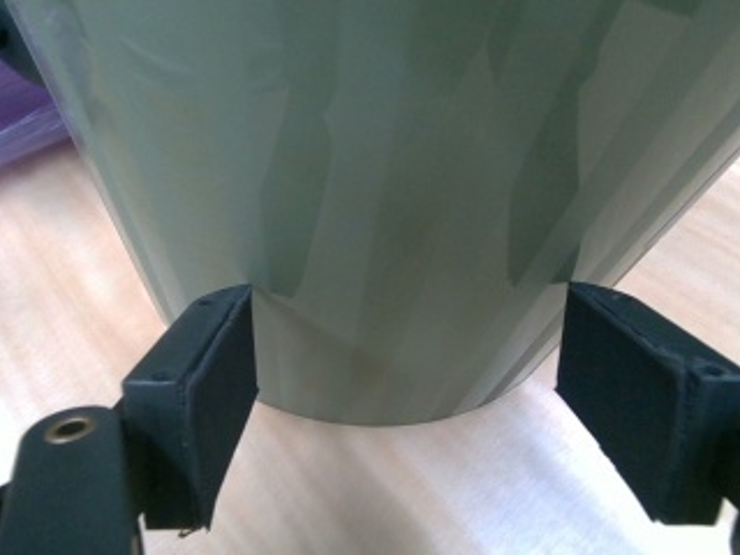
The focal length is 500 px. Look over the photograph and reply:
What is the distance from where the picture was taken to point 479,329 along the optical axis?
10.1 cm

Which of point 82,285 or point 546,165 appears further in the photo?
point 82,285

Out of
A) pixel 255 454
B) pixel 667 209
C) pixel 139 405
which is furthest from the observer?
pixel 255 454

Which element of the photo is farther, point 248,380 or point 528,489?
point 528,489

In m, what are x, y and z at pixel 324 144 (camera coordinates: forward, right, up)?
(0.066, -0.006, 0.018)

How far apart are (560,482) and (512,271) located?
8.8cm

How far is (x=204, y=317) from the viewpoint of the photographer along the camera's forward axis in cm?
7.8

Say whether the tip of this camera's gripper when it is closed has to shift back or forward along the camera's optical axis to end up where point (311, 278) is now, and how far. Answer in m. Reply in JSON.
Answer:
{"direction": "back", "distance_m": 0.027}

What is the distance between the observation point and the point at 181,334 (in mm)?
73

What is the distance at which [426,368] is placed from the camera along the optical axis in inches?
4.93

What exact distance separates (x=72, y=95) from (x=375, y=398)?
97 millimetres

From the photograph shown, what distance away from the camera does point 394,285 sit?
0.10 metres

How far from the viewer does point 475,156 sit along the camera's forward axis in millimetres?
68

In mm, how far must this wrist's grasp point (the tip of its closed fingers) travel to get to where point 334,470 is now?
55

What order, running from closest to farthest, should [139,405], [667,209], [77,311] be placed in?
1. [139,405]
2. [667,209]
3. [77,311]

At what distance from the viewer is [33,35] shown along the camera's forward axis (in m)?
0.09

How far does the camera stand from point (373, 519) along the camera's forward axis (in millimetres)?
130

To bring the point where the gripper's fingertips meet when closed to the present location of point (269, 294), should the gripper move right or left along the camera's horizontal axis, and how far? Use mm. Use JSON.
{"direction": "left", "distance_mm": 25}

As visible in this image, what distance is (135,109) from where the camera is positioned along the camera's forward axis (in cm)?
7.0

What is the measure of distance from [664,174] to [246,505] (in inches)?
4.66

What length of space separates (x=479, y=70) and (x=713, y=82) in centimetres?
4.3

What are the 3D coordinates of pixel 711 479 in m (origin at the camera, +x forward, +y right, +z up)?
(0.069, 0.046, -0.028)

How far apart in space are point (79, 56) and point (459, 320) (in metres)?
0.09

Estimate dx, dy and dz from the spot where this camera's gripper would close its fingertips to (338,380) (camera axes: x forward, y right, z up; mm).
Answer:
(5, -14, -17)

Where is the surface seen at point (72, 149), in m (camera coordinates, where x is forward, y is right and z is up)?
(0.211, -0.127, 0.055)
